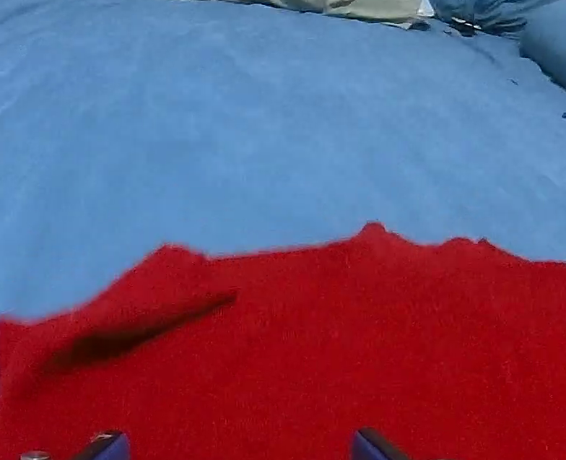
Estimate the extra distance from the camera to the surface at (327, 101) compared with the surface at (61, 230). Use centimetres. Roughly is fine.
Close to 24 centimetres.

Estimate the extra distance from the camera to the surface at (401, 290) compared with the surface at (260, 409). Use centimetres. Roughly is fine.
Close to 7 centimetres.

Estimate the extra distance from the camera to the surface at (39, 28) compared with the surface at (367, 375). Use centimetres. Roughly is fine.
Close to 39 centimetres.

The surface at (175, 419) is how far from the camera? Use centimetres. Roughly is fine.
16 centimetres from the camera.

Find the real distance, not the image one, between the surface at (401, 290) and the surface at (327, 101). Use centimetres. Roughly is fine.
I get 29 centimetres.

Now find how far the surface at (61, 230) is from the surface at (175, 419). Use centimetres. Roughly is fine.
Roughly 13 centimetres in a straight line.

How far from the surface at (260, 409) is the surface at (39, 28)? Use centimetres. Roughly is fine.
~59 centimetres

